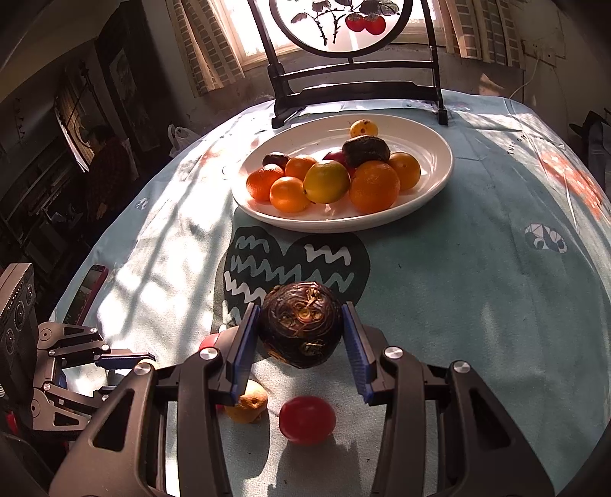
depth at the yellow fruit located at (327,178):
19.0cm
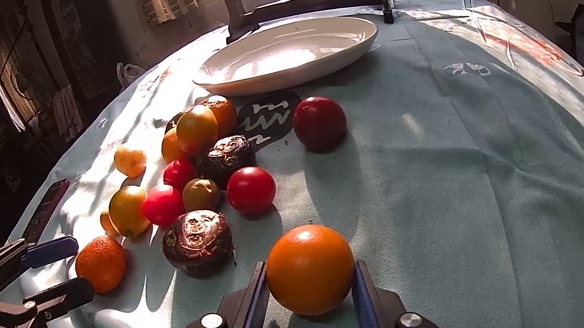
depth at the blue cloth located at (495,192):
13.8cm
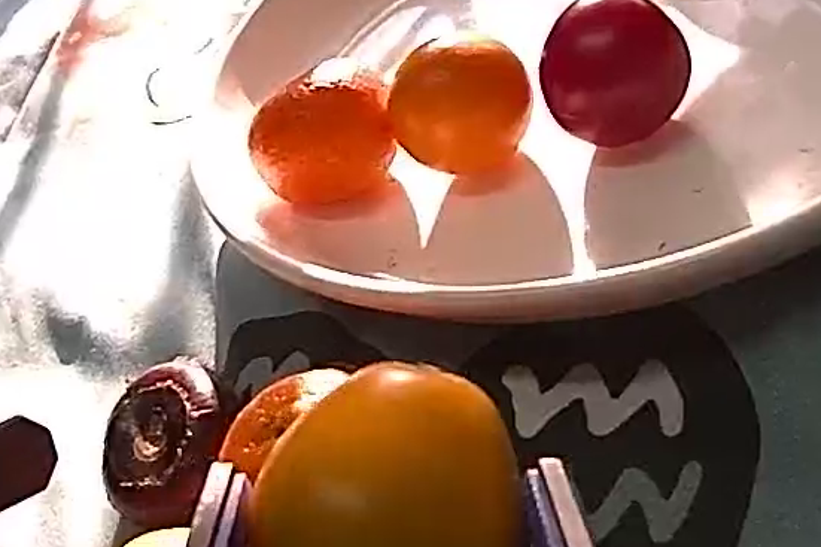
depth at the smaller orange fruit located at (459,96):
23.0cm
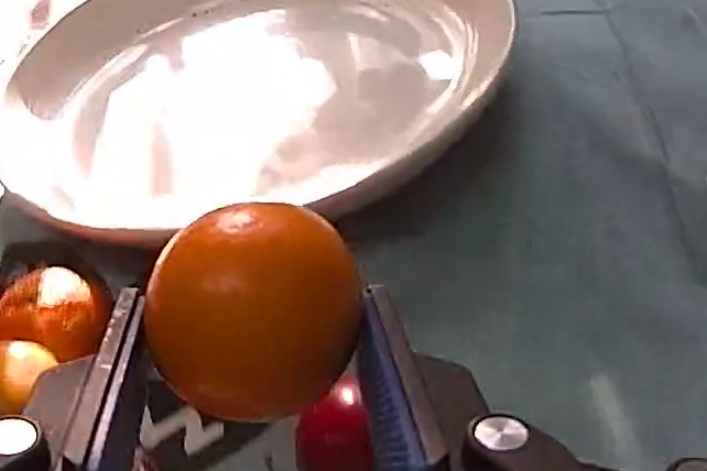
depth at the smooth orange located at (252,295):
10.1cm
